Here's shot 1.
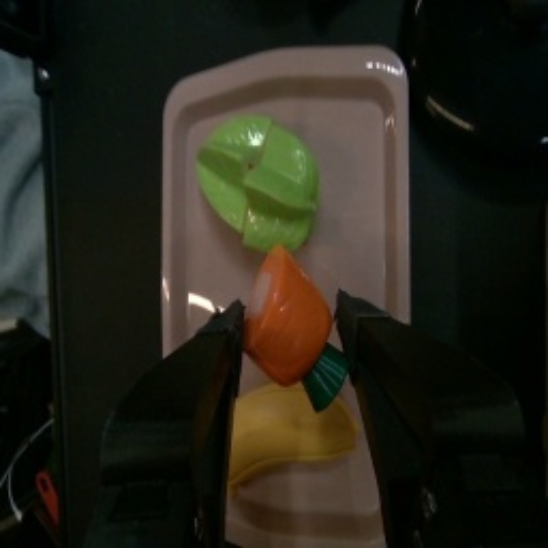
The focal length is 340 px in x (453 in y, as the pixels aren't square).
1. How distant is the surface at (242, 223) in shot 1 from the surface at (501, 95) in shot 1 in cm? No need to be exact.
Somewhere around 13 centimeters.
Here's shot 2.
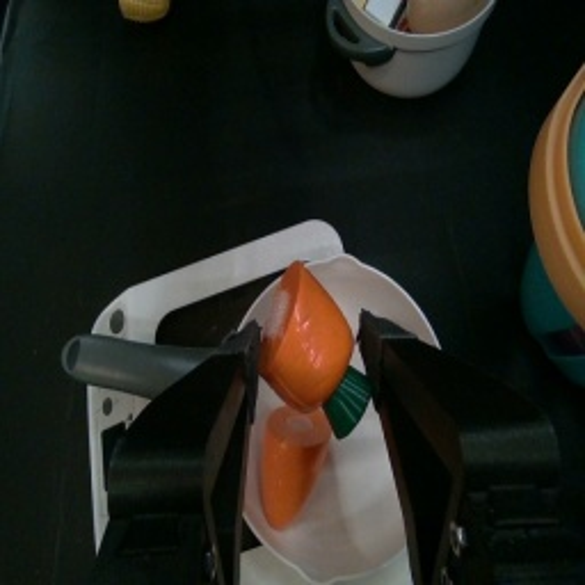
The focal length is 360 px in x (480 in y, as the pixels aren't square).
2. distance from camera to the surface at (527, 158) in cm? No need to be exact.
It's 31 centimeters away.
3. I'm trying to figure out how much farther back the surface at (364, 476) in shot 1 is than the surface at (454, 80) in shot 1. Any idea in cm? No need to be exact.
Roughly 3 centimeters farther from the camera.
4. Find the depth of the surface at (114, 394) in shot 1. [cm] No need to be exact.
It's roughly 24 centimeters from the lens.
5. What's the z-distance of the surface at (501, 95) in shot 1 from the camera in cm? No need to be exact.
16 centimeters or so.
